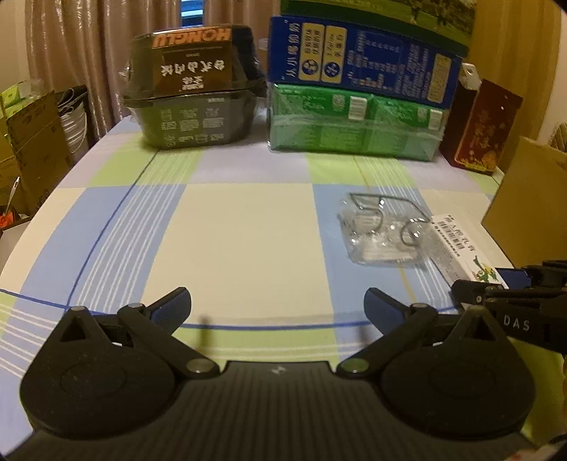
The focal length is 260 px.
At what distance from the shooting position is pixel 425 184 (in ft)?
1.062

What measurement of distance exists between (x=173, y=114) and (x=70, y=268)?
22.8 cm

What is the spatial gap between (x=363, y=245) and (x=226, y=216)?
0.134 meters

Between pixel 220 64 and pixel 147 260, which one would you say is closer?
pixel 147 260

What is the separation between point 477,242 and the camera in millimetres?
244

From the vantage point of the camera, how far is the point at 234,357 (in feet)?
0.507

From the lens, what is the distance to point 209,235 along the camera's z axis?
23.4 cm

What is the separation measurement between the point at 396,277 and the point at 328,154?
0.704ft

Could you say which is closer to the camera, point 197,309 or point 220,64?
point 197,309

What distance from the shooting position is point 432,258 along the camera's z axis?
0.728 feet

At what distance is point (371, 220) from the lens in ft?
0.837

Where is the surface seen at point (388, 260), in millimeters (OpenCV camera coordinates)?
(99, 32, 223)

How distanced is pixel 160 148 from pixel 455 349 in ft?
1.310

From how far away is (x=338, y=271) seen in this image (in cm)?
21.2

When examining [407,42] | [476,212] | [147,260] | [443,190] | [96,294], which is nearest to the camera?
[96,294]

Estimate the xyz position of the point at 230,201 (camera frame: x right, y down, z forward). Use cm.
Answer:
(-5.0, -2.5, 27.2)

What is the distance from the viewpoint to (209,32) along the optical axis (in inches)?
9.93
